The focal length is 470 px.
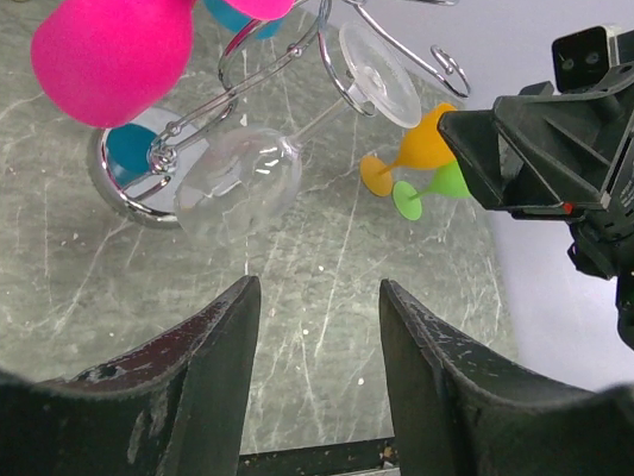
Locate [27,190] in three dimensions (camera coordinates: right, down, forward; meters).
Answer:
(-0.274, -0.045, 0.440)

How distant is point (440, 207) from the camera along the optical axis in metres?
0.884

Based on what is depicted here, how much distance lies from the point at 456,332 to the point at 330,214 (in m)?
0.586

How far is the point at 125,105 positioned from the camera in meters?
0.304

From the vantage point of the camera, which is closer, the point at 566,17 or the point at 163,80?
the point at 163,80

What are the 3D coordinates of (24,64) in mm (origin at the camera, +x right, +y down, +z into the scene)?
(-301, -178, 475)

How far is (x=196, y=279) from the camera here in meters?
0.519

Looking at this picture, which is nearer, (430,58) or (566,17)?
(566,17)

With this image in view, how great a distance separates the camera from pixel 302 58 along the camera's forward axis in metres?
0.764

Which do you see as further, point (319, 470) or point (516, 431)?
point (319, 470)

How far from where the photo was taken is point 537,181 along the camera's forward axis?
293 mm

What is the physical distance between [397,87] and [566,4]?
75.3 centimetres

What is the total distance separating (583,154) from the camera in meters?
0.254

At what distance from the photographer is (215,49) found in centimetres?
64.9

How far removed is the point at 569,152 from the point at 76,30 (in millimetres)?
288

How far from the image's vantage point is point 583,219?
309 mm

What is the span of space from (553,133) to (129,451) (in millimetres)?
258

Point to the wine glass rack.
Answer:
(125, 194)
